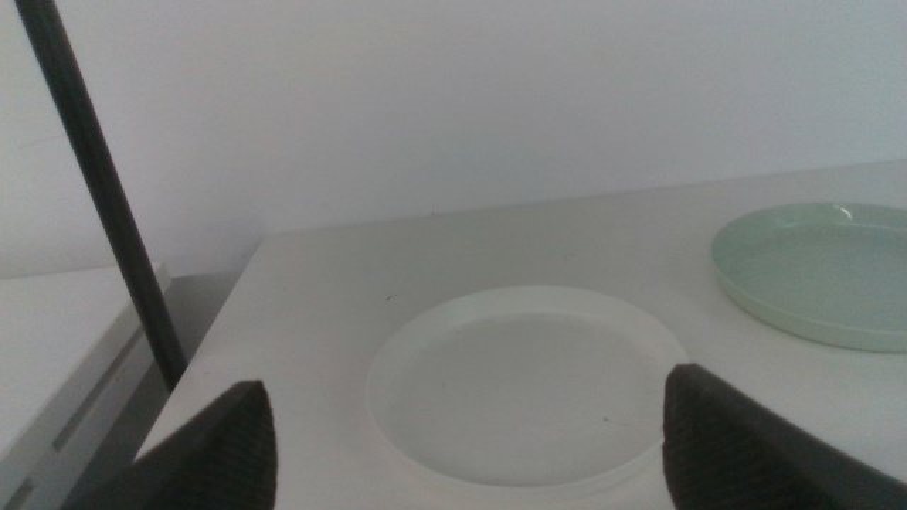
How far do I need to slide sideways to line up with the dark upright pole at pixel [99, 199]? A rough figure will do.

213 mm left

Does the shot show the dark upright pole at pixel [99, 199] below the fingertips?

No

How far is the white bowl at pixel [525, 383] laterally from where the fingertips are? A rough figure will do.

38 mm right

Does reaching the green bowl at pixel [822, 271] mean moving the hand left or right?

Right

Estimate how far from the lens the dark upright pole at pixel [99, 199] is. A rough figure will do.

381 mm

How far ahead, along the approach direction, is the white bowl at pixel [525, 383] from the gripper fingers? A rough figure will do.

224 mm

